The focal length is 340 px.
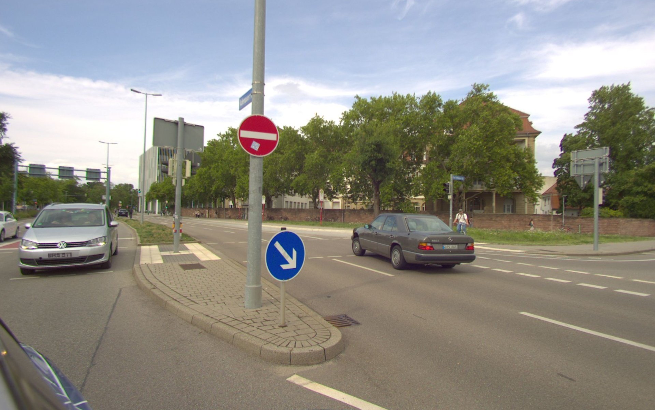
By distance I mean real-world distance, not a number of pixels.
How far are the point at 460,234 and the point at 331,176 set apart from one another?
41.3 meters

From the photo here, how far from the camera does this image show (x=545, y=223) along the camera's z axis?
43.1 m

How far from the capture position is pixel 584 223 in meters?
42.5

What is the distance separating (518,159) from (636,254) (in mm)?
28938

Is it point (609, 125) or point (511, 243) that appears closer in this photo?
point (511, 243)

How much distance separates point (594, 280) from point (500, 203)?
5414 centimetres

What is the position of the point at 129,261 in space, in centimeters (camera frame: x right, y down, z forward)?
(-557, 163, 984)

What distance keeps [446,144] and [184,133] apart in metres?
43.5

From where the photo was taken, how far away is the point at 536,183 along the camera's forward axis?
44375mm

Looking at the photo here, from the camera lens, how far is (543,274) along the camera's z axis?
8219mm

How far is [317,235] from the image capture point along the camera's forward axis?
20939 mm

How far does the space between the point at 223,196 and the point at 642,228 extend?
67945 mm

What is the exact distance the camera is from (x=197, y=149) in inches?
487

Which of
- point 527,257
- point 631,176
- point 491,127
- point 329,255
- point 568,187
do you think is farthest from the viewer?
point 568,187

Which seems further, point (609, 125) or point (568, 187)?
point (568, 187)

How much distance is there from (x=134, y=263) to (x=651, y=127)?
65311 mm

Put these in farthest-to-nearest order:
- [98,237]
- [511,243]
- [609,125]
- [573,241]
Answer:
[609,125], [573,241], [511,243], [98,237]

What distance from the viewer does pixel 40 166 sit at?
47984mm

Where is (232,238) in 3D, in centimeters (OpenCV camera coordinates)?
(-466, 177, 1768)

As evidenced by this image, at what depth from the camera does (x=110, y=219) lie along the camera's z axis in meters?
10.5

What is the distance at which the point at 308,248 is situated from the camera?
13.7 metres

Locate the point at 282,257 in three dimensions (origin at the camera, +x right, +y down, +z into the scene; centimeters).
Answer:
(-128, 166, 1085)

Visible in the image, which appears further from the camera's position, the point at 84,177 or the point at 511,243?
the point at 84,177
